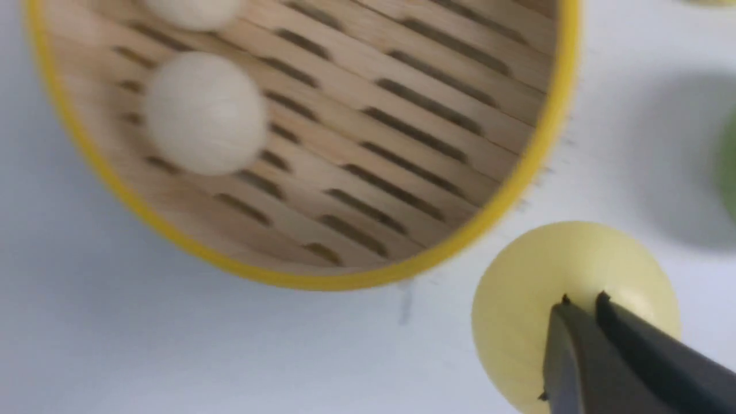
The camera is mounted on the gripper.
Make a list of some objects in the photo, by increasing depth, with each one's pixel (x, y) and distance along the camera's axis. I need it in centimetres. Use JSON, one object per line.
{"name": "white round dumpling", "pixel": [203, 113], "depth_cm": 22.9}
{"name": "bamboo steamer basket", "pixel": [402, 131], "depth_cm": 24.4}

